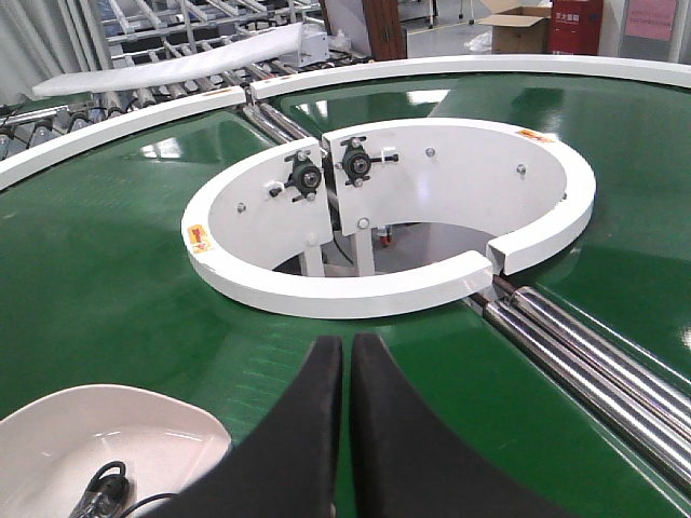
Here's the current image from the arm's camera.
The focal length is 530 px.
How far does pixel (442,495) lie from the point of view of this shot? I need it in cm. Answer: 6.1 centimetres
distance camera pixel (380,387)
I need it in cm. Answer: 9.1 centimetres
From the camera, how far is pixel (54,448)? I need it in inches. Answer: 18.5 inches
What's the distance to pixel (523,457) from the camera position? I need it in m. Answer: 0.449 metres
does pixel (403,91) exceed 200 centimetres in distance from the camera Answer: no
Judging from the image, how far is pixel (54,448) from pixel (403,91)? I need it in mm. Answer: 1215 millimetres
